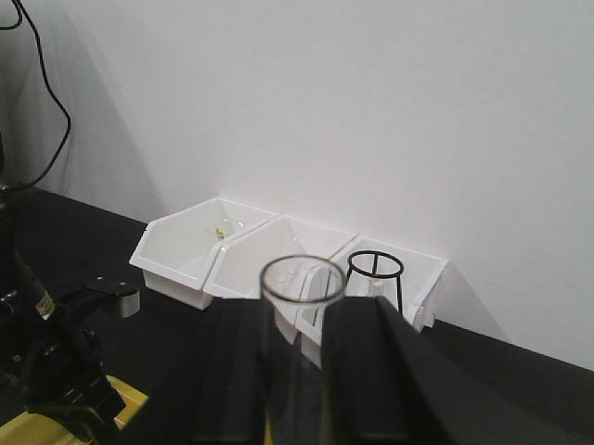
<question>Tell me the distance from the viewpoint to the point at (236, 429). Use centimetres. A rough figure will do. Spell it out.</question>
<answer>seven centimetres</answer>
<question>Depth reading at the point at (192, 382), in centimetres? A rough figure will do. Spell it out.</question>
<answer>eight centimetres</answer>
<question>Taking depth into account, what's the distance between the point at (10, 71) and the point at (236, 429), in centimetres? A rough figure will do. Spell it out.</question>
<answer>one hundred thirty-nine centimetres</answer>
